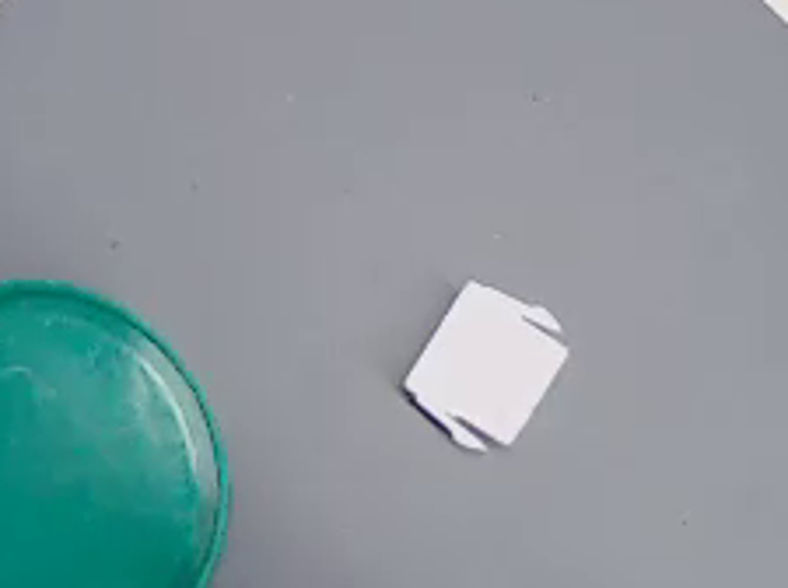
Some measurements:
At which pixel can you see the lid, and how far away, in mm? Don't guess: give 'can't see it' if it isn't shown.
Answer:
<47, 474>, 199 millimetres
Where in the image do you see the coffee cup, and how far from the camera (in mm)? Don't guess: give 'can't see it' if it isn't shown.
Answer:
can't see it
